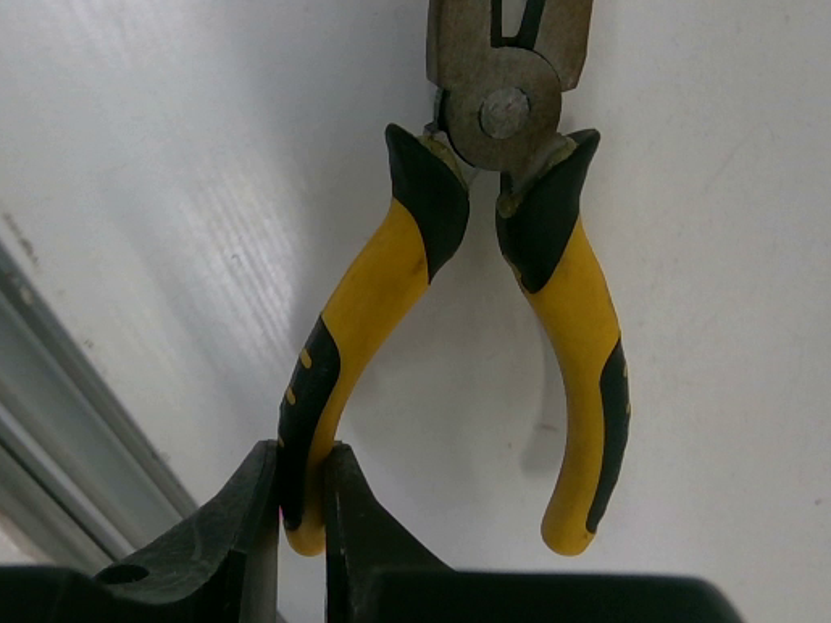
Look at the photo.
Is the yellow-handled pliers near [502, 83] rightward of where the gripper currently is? Yep
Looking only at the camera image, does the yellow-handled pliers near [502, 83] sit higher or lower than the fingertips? Higher
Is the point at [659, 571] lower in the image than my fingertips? Yep
